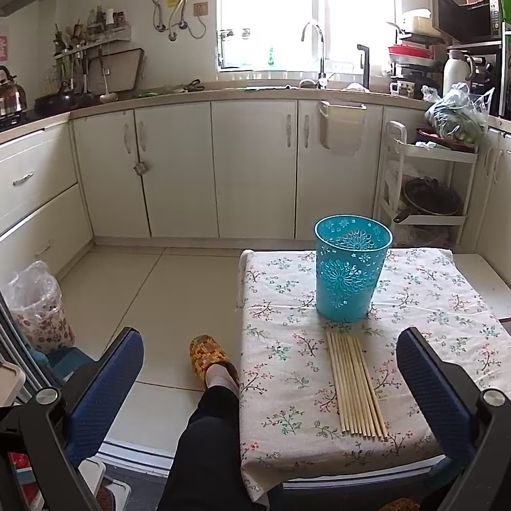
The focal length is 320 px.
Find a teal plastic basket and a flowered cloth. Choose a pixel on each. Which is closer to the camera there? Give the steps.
Teal plastic basket: pixel (356, 259), depth ≈ 46.9 cm
Flowered cloth: pixel (288, 418), depth ≈ 37.3 cm
Compare the depths: 37.3 < 46.9
Answer: flowered cloth
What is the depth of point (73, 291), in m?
1.281
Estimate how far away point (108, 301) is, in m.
1.237
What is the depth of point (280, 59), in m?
1.647
